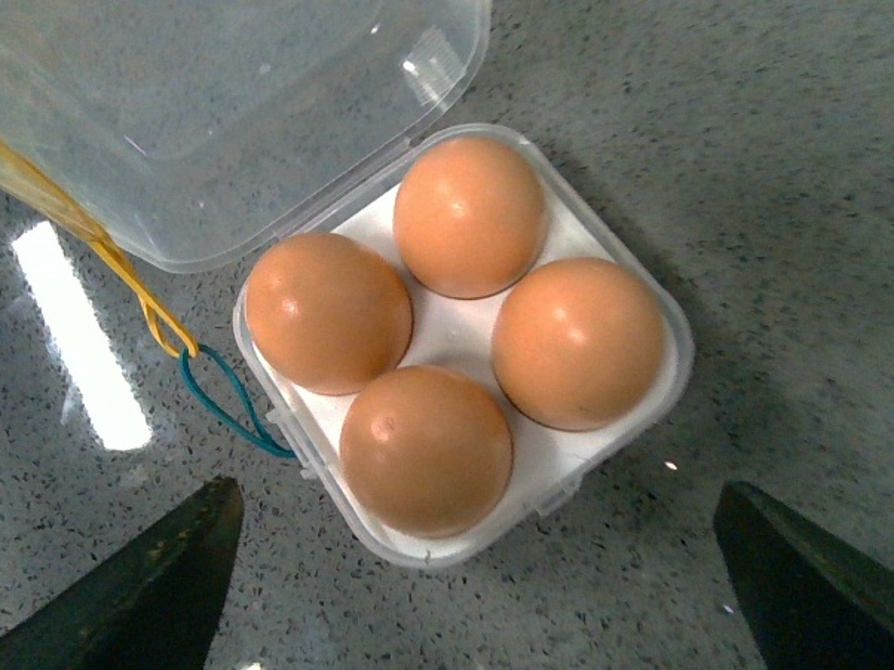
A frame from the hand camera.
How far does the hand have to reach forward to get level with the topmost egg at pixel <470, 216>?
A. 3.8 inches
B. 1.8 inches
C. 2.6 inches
C.
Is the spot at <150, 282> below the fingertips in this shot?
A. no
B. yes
A.
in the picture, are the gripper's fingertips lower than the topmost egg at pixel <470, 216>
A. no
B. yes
B.
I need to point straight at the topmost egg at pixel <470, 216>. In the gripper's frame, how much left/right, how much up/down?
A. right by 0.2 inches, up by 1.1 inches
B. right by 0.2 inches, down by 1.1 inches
A.
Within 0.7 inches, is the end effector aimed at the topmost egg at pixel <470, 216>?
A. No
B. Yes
A.
